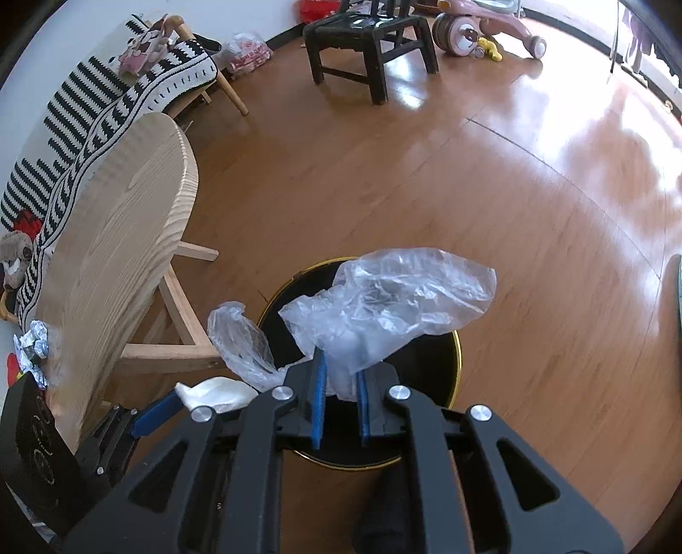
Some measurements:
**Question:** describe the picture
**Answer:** A dark gripper is over a black bin with a gold rim and a clear plastic bag, on a shiny wood floor with a light wooden table, a small dark chair and a pink ride-on toy nearby.

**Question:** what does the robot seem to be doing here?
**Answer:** throwing away a plastic bag

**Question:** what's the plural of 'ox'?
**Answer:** oxen

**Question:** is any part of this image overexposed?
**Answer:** Yes, the upper right is washed out by bright light reflecting off the floor.

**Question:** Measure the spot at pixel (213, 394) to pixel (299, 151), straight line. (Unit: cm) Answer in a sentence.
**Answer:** In the real scene, the spot at pixel (213, 394) and pixel (299, 151) are separated by 81.8 centimeters, point to point.

